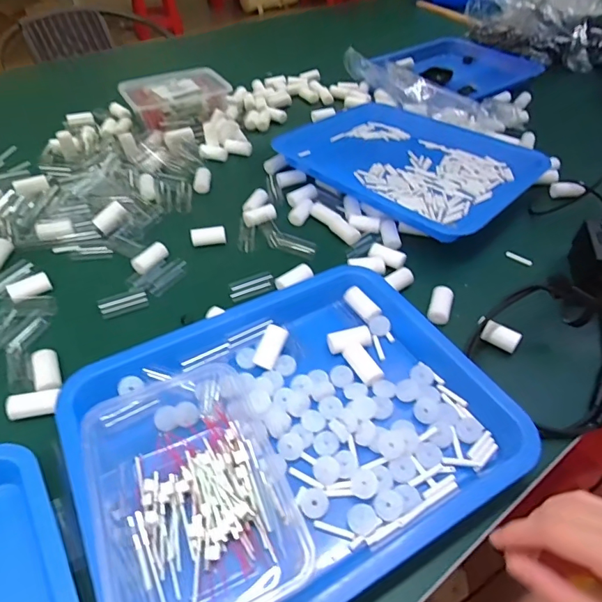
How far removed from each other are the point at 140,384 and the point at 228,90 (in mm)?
568

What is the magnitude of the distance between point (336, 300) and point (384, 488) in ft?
0.656

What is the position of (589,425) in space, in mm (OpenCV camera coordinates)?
(252, 109, 392)

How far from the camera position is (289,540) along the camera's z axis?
0.320 metres

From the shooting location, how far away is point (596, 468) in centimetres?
59.0

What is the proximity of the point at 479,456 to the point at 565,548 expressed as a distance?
115mm

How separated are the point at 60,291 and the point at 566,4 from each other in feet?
4.802

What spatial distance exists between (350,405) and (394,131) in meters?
0.528

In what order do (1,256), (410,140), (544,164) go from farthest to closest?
(410,140), (544,164), (1,256)

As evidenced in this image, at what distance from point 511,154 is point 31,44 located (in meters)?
1.483

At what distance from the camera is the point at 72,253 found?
0.544m

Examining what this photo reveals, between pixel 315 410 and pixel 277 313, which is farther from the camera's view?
pixel 277 313

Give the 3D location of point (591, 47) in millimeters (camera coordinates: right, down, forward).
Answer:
(630, -548, 970)

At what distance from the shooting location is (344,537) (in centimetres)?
32.4

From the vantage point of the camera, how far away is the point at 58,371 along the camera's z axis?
42.4 centimetres

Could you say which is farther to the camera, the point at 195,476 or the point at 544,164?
the point at 544,164

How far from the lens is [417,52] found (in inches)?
42.88

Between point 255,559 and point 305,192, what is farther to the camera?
point 305,192

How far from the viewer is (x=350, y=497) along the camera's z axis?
1.118ft

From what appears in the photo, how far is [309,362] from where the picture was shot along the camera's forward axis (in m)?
0.433

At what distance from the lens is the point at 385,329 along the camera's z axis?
18.07 inches

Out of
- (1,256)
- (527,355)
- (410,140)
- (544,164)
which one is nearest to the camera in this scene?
(527,355)

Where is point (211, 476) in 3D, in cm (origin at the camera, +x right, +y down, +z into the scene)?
(-6.8, 13.3, 34.1)
